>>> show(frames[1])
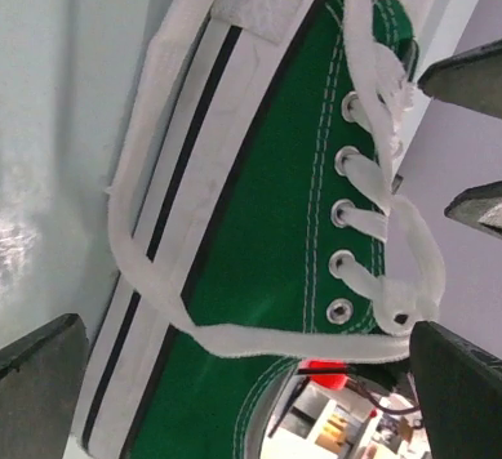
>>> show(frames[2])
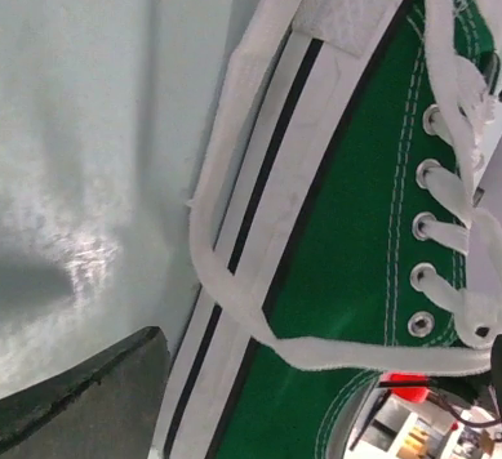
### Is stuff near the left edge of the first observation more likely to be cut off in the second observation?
no

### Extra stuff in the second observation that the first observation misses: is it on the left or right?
left

